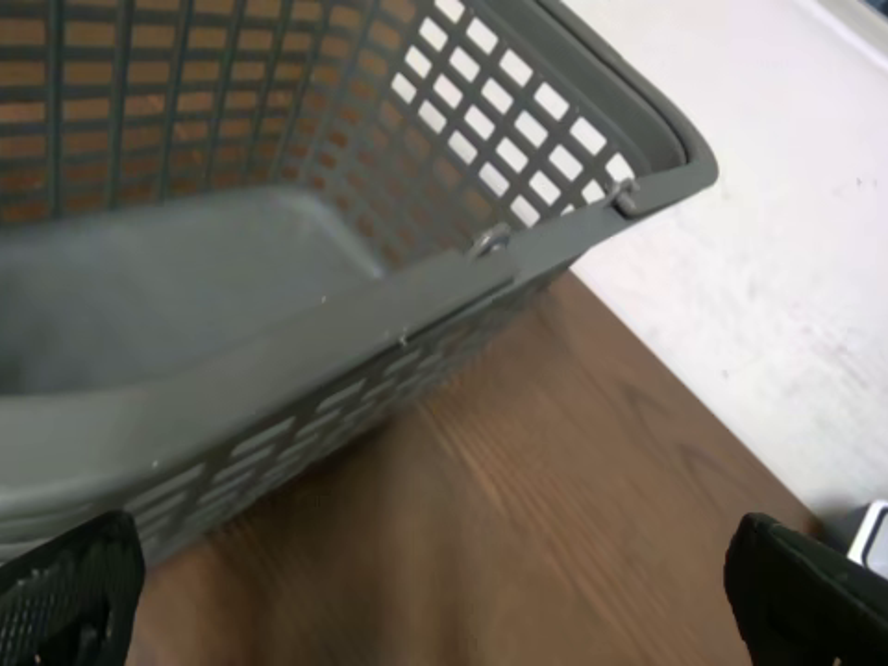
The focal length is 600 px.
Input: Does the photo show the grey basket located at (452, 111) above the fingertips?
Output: yes
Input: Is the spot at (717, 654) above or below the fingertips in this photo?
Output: below
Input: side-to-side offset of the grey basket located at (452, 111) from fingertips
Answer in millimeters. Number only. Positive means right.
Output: 11
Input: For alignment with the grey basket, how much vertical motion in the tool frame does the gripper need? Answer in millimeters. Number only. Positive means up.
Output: 25
